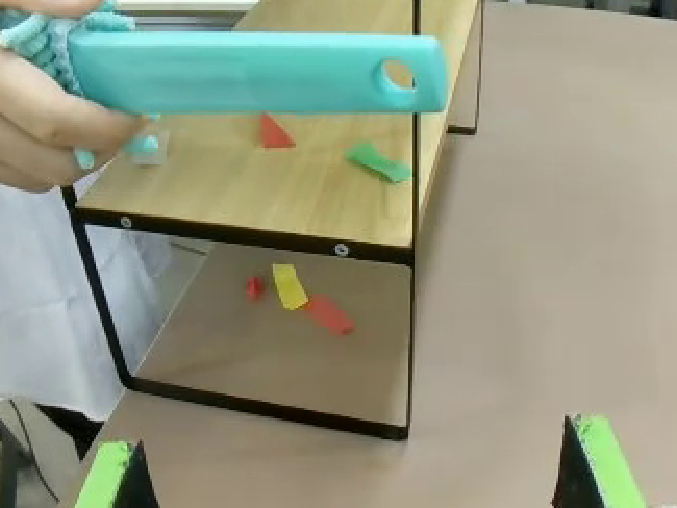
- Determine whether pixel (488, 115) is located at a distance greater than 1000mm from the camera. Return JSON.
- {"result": false}
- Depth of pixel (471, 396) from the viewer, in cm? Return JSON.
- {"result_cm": 51.1}
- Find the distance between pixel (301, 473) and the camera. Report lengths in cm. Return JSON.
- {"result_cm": 46.8}
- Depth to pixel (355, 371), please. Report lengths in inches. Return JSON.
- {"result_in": 21.1}
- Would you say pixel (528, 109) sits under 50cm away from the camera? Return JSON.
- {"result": false}
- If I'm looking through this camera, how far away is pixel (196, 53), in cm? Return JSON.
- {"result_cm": 22.9}
